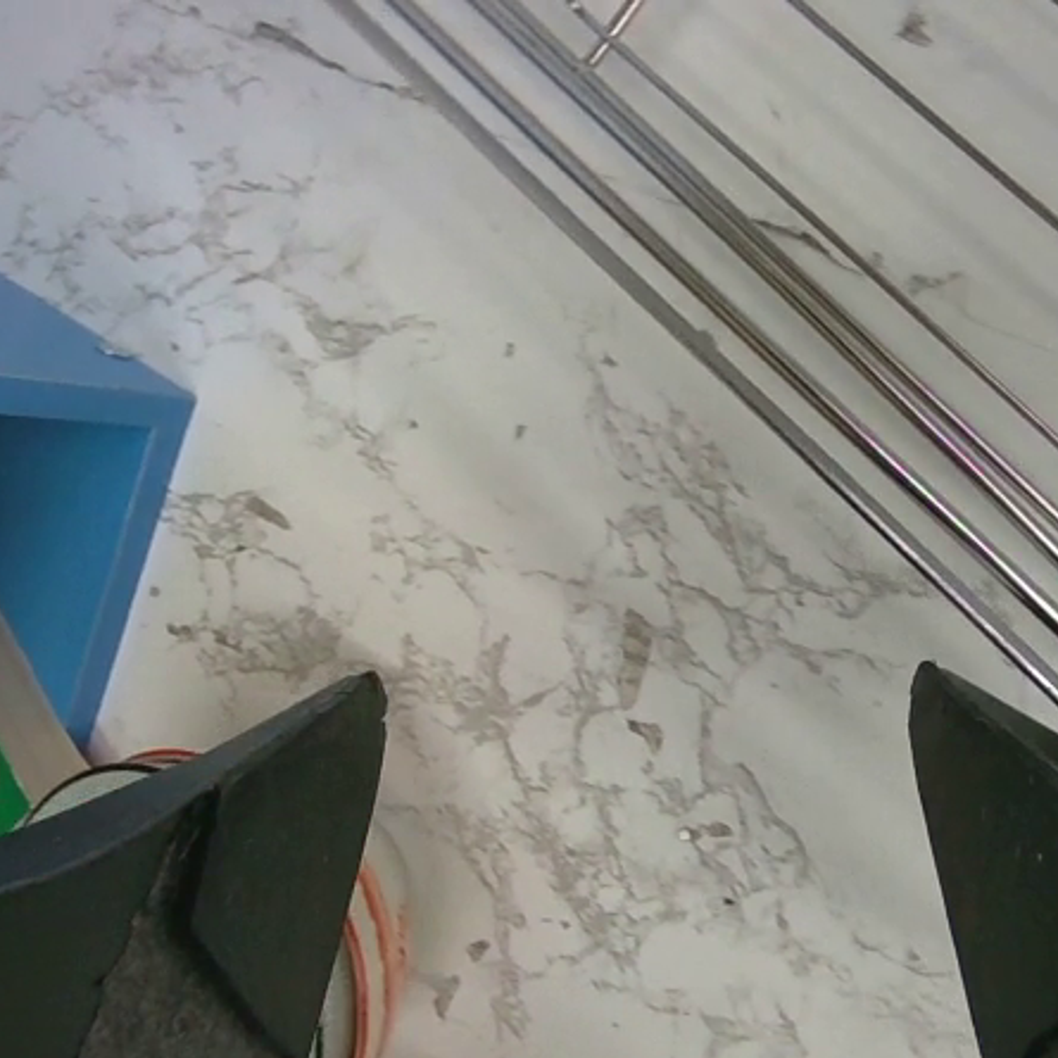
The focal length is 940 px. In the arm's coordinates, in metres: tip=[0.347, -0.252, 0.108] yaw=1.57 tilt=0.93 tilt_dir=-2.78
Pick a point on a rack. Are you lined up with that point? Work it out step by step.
Rack: pixel (1056, 557)
Spot straight below the gripper: (809, 637)
Error right in the image: about 0.057 m
Error up in the image: about 0.020 m
Image right, in the arm's axes = (cos(yaw), sin(yaw)) = (cos(1.57), sin(1.57)) = (0.001, 1.000)
Image up, in the arm's axes = (-sin(yaw), cos(yaw)) = (-1.000, 0.001)
Move = error right * image right + error up * image up = 0.057 * (0.001, 1.000) + 0.020 * (-1.000, 0.001) = (-0.020, 0.057) m
New position = tip + move = (0.347, -0.252) + (-0.020, 0.057) = (0.327, -0.195) m
Length of the move = sqrt((-0.020)^2 + 0.057^2) = 0.060 m
Lined up (within 0.02 m)? 0.060 >= 0.02, so no
